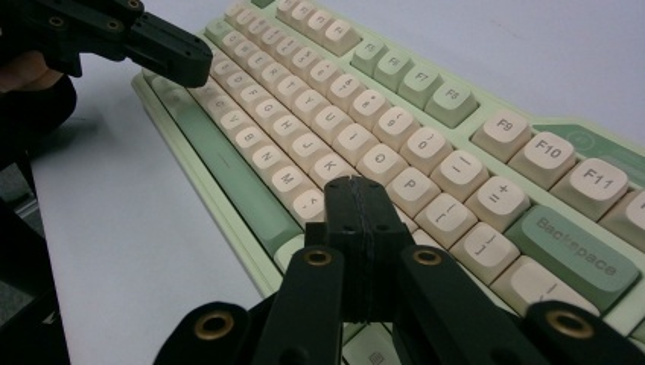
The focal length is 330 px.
Question: Is it the case that point (352, 250) is closer to the camera than point (136, 254)?
Answer: Yes

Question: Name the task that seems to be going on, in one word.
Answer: Typing

Question: Identify the one closer to the camera: point (200, 92) or point (583, 181). Reply in plain English.
Answer: Point (583, 181).

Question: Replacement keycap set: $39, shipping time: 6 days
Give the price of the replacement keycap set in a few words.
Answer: It costs $39

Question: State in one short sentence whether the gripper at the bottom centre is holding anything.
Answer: The gripper's jaws are closed and hold nothing, positioned over a keyboard.

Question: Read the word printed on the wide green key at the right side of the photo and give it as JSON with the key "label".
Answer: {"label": "Backspace"}

Question: Which is further into the scene, point (618, 192) or the keyboard at (365, 114)? Reply in plain English.
Answer: The keyboard at (365, 114), by depth.

Question: How far into the scene is point (140, 26), counting from the camera? Reply in plain English.
Answer: Somewhere near 168 mm.

